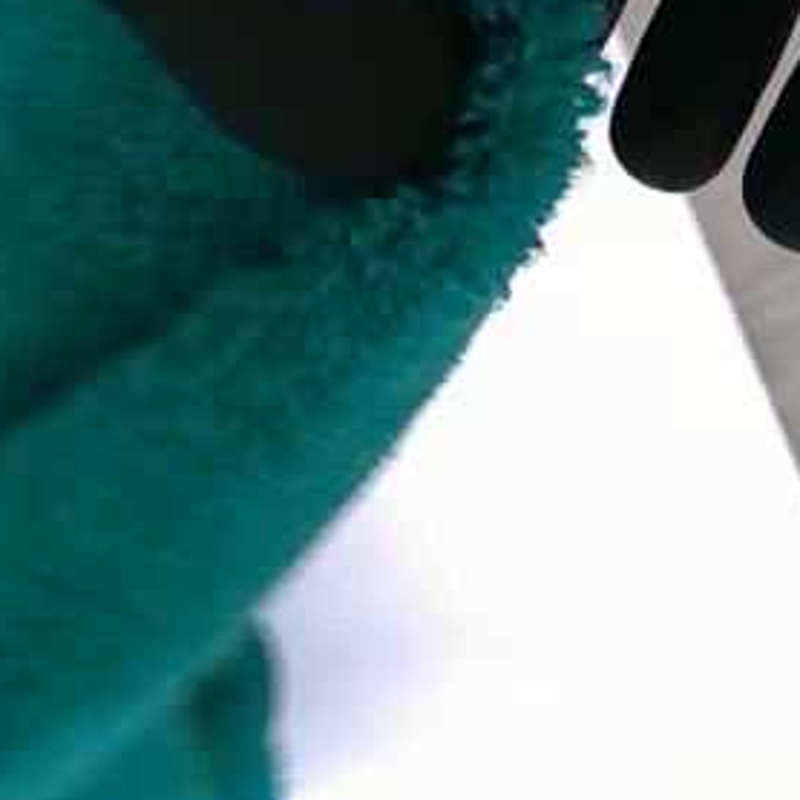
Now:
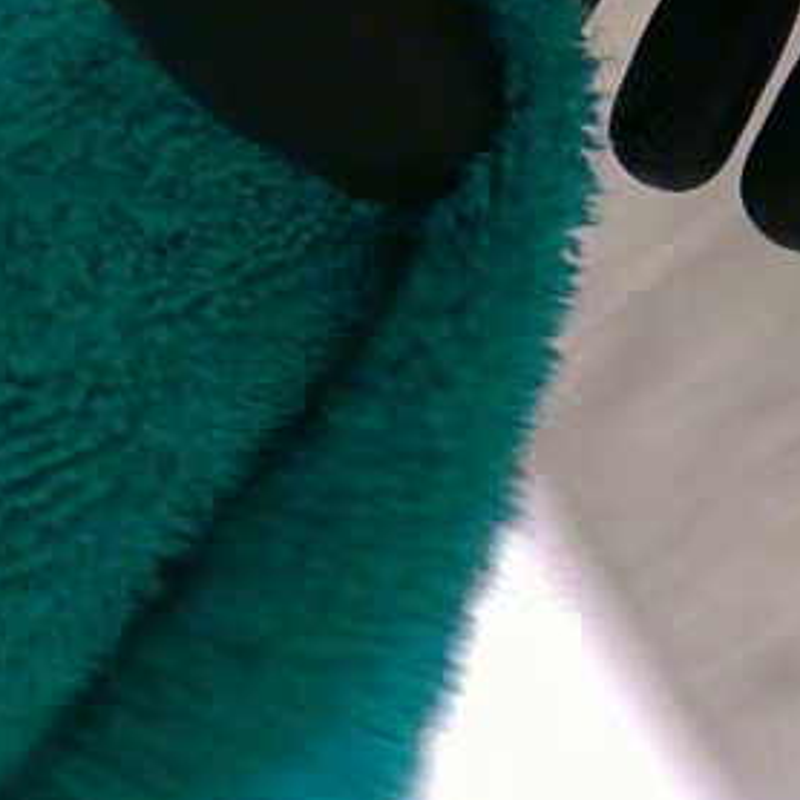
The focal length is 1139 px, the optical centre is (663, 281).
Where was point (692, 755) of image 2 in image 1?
out of view
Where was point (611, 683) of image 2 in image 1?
out of view
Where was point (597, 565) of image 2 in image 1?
out of view
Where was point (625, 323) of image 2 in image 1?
out of view
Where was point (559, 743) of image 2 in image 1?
[772, 608]
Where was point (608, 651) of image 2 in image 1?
out of view
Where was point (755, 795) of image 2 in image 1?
out of view
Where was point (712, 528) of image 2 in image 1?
out of view
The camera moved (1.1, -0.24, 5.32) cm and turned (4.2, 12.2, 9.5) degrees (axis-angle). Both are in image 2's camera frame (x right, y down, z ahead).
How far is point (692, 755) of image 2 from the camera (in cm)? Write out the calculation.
In image 1: out of view, so can't triangulate
Depth by eye ≈ 56.8 cm
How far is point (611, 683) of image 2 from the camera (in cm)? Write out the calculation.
In image 1: out of view, so can't triangulate
Depth by eye ≈ 56.2 cm
